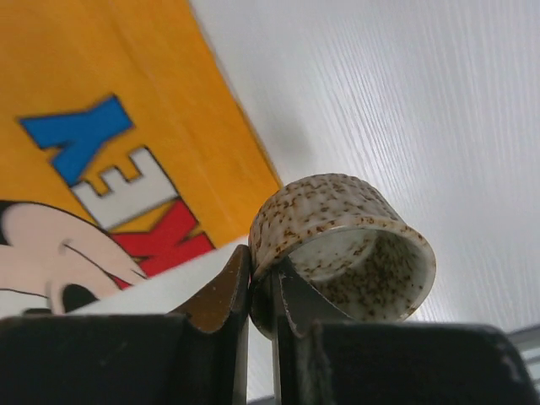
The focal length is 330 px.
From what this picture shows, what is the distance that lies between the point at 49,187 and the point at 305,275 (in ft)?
0.682

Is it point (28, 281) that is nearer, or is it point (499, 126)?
point (499, 126)

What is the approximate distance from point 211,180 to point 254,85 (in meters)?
0.074

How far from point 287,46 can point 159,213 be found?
152 mm

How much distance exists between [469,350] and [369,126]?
21.6 centimetres

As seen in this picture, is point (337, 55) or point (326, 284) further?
point (337, 55)

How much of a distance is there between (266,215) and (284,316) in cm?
6.6

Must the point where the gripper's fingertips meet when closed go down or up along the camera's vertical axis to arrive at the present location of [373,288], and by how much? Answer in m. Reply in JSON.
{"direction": "down", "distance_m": 0.020}

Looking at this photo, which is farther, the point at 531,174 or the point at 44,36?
the point at 531,174

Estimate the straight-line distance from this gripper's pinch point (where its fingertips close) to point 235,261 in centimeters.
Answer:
3.1

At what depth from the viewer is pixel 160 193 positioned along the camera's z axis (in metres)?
0.250

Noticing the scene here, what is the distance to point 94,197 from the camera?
252mm

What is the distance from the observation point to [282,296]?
88mm

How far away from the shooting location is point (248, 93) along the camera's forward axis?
0.222m

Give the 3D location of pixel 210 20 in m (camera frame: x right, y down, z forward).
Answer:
(-0.037, -0.116, 0.206)

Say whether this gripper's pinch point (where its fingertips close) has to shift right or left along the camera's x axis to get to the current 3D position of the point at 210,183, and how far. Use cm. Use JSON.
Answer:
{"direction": "left", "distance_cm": 4.0}

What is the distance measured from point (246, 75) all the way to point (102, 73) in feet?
0.315

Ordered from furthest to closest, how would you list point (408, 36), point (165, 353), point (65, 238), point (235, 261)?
point (65, 238) > point (408, 36) > point (235, 261) > point (165, 353)

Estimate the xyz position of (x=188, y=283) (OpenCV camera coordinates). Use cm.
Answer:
(-6.9, 6.7, 28.2)

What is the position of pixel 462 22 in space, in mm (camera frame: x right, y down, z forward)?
(121, -115, 205)

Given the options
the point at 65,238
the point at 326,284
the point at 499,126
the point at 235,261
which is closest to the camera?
the point at 235,261

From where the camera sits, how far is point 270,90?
0.222 meters

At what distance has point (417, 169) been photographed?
0.241 meters

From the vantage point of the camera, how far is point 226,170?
0.793 ft

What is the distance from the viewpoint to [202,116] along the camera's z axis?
0.747ft

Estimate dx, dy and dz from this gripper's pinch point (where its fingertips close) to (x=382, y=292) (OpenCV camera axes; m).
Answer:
(0.057, 0.021, 0.006)

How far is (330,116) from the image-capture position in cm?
22.8
